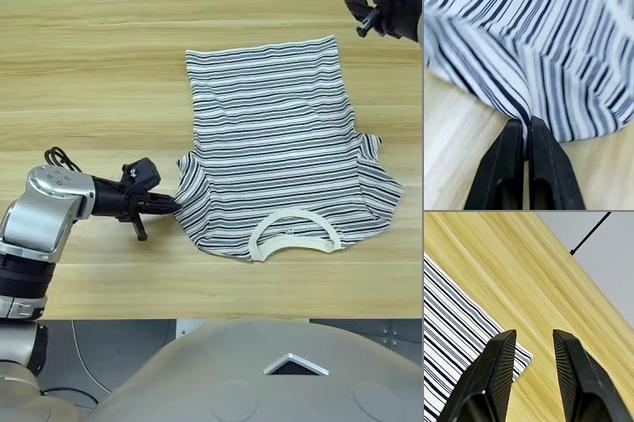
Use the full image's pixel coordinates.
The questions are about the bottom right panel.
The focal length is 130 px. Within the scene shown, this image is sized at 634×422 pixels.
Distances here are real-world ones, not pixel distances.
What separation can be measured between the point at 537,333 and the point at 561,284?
9.86 inches

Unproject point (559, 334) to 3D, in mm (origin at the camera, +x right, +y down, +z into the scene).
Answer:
(20, 11, 83)

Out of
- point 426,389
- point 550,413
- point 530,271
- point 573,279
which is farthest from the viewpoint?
point 573,279

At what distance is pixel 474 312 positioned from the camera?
0.792 feet

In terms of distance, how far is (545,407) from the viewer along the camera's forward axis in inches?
8.58

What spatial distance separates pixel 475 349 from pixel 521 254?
0.327m

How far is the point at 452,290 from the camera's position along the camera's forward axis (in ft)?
0.793

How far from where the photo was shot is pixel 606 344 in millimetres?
427

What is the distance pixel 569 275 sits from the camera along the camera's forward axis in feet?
1.772

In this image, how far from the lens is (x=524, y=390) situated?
0.708 feet

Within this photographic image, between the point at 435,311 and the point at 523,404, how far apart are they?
0.197 m

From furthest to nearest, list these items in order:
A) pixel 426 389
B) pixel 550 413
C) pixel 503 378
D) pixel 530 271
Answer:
pixel 530 271 → pixel 550 413 → pixel 426 389 → pixel 503 378

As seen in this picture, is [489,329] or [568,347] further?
[489,329]

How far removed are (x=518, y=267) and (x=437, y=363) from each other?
11.81 inches

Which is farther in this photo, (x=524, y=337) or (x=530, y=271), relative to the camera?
(x=530, y=271)

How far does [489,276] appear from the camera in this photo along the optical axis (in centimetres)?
30.7

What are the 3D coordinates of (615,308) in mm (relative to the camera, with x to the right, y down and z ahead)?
(429, -40, 641)

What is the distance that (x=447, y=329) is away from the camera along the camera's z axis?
20.6cm

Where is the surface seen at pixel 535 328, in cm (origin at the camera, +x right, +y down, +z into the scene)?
(1.4, 2.5, 29.9)

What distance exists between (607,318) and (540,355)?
0.414m

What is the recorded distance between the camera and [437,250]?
26.9 centimetres

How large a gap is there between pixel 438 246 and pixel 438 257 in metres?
0.031

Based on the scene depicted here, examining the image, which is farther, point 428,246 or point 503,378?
point 428,246
